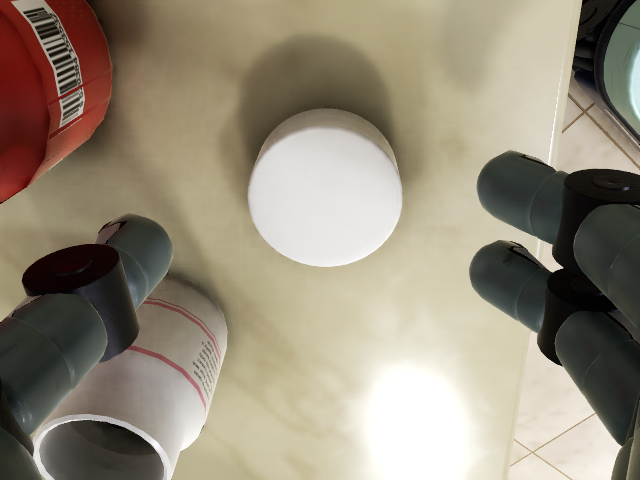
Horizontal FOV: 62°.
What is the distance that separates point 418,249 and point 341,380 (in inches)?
2.50

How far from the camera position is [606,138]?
3.332 ft

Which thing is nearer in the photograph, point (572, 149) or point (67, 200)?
point (67, 200)

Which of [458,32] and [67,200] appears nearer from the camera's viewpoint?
[458,32]

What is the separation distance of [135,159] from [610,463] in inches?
66.37

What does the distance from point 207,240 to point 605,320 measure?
0.119 meters

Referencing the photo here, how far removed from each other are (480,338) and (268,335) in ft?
0.251

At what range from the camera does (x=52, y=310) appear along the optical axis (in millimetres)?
93

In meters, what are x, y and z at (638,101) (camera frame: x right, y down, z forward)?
(0.442, -0.192, 0.735)

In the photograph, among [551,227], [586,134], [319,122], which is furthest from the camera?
[586,134]

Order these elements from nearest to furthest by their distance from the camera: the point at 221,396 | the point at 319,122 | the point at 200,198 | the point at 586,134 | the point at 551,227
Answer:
the point at 551,227, the point at 319,122, the point at 200,198, the point at 221,396, the point at 586,134

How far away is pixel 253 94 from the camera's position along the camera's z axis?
0.494 feet

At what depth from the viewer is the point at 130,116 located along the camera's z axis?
6.11 inches

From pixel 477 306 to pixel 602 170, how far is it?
3.45 inches

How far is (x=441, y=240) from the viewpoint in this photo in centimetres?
17.1

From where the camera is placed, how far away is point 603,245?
88 mm

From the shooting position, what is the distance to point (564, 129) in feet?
3.318

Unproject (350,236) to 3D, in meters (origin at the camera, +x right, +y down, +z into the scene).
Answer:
(0.009, -0.001, 0.153)

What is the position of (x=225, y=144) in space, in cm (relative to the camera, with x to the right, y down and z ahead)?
(-2.8, -2.9, 15.8)

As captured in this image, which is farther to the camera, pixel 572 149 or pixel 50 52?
pixel 572 149

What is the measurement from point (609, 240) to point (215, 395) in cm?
16.3

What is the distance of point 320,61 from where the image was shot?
0.145 metres

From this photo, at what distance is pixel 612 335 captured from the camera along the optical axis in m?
0.096
